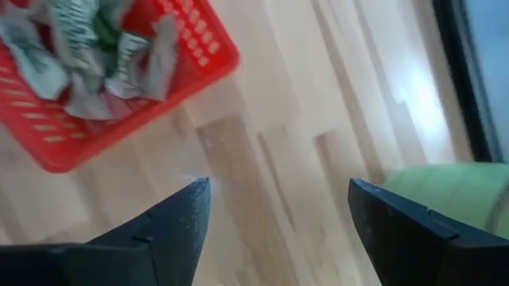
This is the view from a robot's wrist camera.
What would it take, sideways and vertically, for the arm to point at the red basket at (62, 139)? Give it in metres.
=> left 0.118; up 0.009
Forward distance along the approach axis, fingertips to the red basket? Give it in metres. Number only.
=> 0.036
